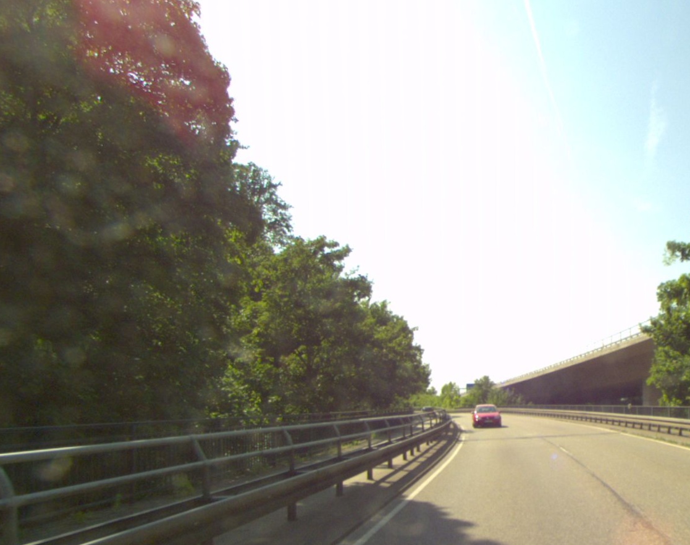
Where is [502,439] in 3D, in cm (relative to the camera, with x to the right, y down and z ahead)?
(648, 691, 2296)

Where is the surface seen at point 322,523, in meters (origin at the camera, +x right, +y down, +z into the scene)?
(-0.38, 3.31, 7.54)

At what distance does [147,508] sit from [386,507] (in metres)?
3.48

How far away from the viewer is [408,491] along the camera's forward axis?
1012cm

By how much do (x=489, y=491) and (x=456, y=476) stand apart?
254 cm

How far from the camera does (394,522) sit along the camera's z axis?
25.2ft

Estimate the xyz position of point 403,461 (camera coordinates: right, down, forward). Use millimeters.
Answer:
(1410, 4887, 14707)

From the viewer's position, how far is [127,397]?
1791cm

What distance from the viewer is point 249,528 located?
18.2 ft

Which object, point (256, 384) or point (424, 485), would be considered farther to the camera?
point (256, 384)

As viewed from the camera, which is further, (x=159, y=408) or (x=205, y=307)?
(x=205, y=307)

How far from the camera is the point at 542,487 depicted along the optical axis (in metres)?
9.64

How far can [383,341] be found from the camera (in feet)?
115

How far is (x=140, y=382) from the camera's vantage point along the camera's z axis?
17.1 metres

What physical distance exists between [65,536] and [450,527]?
453 centimetres

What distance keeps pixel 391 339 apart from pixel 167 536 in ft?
105

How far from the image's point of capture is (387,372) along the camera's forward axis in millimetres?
31664

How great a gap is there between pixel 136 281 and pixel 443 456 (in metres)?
10.8

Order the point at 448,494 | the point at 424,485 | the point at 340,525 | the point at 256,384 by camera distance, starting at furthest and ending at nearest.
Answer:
1. the point at 256,384
2. the point at 424,485
3. the point at 448,494
4. the point at 340,525

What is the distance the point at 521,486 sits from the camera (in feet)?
32.7

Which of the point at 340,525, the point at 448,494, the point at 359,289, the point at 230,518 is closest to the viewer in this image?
the point at 230,518

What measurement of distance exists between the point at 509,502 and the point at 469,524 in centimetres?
158

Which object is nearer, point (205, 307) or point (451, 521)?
point (451, 521)
